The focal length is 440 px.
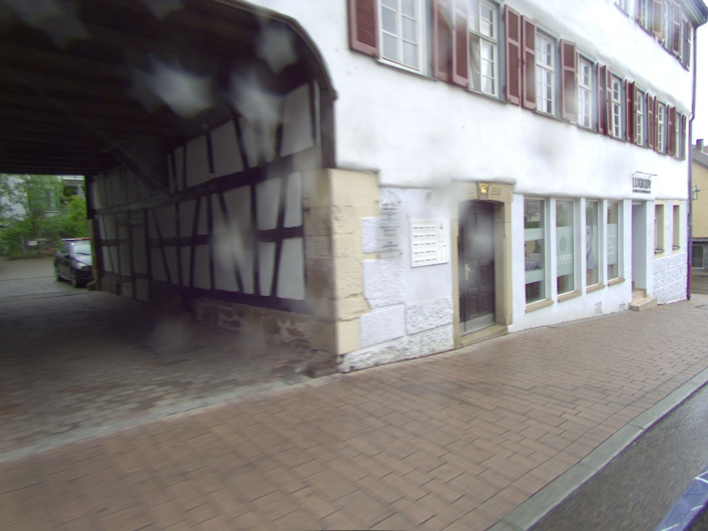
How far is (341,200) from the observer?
202 inches

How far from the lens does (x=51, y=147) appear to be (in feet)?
29.2

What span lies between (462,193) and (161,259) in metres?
6.76

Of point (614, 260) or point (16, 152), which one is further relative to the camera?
point (614, 260)

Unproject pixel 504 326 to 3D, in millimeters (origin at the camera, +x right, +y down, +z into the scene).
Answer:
(2605, 1017, 7579)

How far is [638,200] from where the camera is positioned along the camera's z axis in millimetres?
12550

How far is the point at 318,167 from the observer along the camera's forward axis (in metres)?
5.16

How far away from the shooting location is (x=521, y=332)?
24.9ft

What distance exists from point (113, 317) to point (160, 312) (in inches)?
34.8

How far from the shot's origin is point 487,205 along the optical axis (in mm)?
7595

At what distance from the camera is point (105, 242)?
1321 cm

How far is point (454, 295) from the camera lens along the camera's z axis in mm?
6618

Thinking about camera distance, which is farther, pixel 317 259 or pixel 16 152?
pixel 16 152

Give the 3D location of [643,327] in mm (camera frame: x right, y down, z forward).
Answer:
(5824, 1191, 8823)

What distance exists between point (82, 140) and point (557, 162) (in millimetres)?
9365

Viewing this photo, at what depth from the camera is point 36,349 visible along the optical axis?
6.37 meters

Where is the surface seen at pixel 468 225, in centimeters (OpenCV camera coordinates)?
(215, -73, 825)

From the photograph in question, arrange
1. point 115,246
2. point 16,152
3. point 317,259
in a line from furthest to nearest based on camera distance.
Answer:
point 115,246 > point 16,152 > point 317,259

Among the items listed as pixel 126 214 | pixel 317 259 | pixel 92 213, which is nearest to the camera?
pixel 317 259

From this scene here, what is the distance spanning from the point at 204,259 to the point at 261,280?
2052 millimetres

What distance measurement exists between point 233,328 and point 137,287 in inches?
208

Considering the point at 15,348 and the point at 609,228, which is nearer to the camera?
the point at 15,348

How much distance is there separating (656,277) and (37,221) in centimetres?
3126
